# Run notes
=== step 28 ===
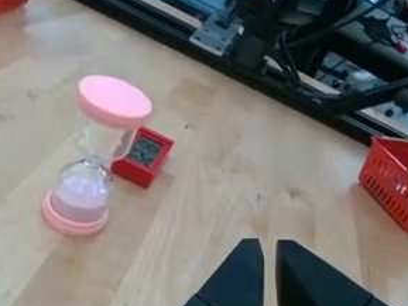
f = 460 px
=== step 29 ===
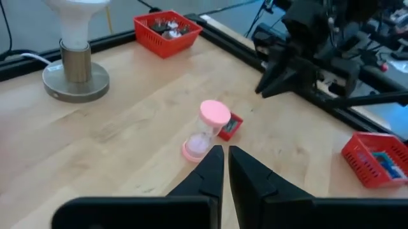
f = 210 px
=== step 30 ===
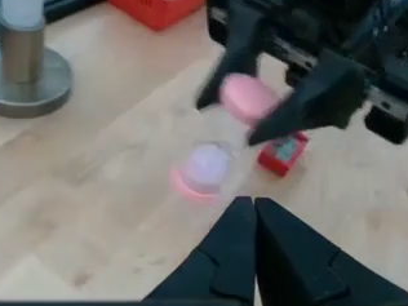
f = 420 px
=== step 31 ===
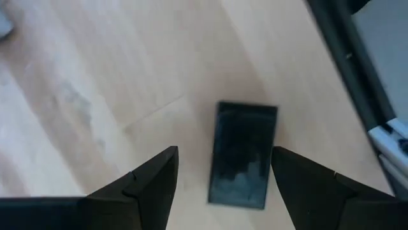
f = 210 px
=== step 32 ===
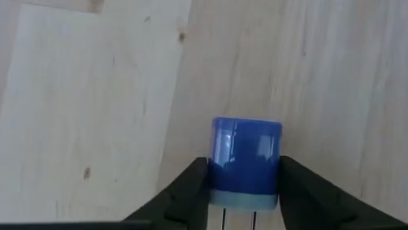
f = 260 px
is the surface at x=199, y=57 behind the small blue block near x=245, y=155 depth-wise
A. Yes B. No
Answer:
A. Yes
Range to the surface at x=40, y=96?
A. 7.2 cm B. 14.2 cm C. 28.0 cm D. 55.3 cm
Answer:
B. 14.2 cm
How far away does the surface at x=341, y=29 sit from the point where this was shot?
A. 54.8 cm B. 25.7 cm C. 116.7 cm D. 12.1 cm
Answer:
D. 12.1 cm
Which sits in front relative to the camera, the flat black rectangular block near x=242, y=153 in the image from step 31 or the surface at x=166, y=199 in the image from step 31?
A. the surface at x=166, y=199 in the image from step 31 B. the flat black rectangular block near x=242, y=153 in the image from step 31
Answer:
A. the surface at x=166, y=199 in the image from step 31
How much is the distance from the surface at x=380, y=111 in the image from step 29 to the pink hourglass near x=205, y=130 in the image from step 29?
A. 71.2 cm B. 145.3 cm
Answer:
A. 71.2 cm
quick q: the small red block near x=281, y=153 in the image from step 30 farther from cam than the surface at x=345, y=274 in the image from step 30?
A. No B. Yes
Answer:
B. Yes
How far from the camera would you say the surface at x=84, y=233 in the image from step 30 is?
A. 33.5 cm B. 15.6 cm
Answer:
A. 33.5 cm
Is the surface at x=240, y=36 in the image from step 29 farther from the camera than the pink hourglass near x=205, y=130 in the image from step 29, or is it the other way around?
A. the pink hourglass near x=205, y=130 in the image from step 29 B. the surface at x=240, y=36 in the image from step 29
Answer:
B. the surface at x=240, y=36 in the image from step 29
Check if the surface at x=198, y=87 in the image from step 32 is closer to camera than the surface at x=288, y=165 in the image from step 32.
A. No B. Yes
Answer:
A. No
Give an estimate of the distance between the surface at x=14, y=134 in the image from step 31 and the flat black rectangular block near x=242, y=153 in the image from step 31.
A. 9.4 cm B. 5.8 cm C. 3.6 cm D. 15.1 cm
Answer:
D. 15.1 cm
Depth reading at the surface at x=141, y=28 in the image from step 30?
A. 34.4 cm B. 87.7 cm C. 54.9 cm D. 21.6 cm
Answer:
C. 54.9 cm
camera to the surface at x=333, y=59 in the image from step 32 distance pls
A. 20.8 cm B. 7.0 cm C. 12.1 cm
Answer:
C. 12.1 cm
